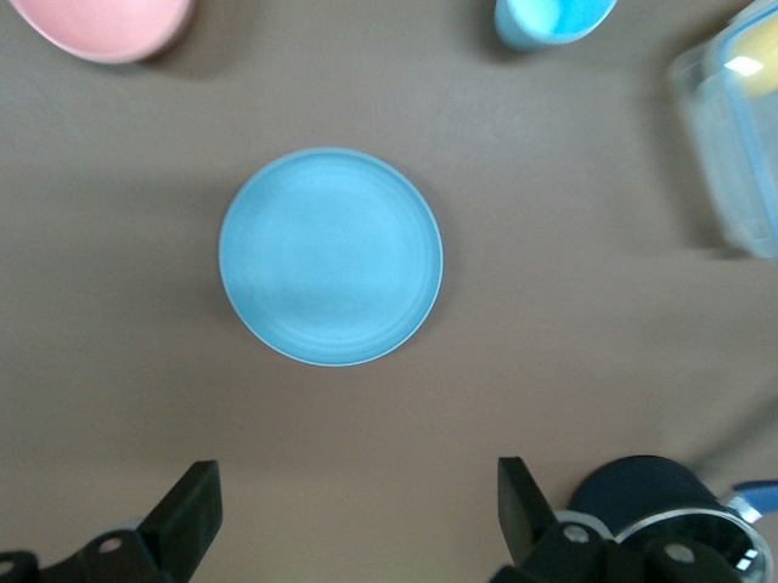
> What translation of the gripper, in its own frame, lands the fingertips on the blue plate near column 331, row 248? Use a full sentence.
In the gripper's own frame, the offset from the fingertips to the blue plate near column 331, row 248 is 43 millimeters to the left, 69 millimeters up and 283 millimeters forward.
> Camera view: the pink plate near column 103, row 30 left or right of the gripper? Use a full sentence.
The pink plate near column 103, row 30 is positioned to the gripper's left.
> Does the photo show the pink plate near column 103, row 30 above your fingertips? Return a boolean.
True.
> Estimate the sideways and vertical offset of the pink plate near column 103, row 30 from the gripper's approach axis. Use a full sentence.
The in-plane displacement from the gripper axis to the pink plate near column 103, row 30 amounts to 216 millimeters to the left and 243 millimeters up.
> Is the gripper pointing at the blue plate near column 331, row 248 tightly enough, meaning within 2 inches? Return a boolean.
false
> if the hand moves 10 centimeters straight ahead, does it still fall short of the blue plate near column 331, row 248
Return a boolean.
true
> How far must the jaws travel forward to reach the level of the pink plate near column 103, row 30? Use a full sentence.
Counting only the direction the gripper points, the pink plate near column 103, row 30 is ahead of the jaw tips by 238 millimeters.
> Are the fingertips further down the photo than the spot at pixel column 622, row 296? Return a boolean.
True.
